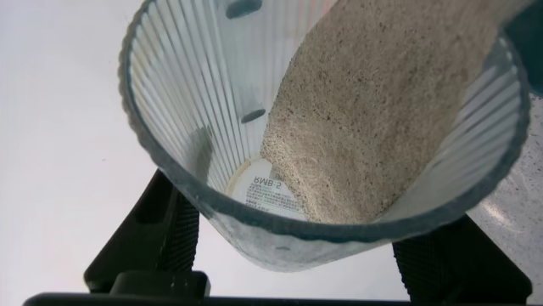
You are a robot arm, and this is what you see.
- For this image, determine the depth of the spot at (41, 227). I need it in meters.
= 0.409
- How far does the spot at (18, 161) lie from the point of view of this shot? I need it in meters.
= 0.363
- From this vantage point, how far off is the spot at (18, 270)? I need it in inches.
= 17.3
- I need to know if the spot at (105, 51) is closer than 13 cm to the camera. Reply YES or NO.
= NO
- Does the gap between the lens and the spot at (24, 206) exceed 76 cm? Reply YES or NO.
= NO
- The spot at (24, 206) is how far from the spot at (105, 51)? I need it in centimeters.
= 26.5
